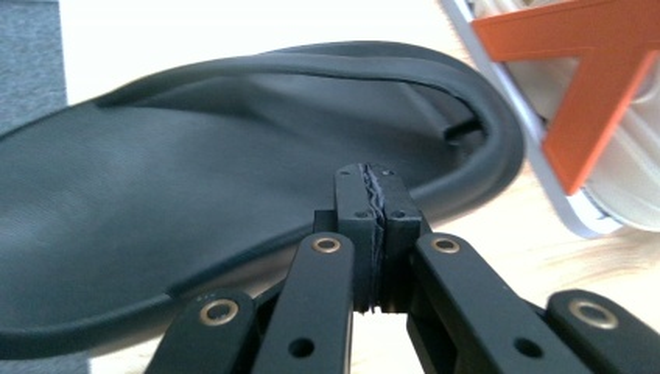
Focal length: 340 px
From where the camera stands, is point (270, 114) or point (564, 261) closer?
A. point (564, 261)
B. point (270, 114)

B

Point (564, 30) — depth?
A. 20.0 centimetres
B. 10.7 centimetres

A

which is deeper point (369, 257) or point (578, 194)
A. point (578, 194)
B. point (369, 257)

A

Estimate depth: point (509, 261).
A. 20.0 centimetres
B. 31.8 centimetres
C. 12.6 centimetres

A

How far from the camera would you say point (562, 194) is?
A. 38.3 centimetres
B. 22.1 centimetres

B

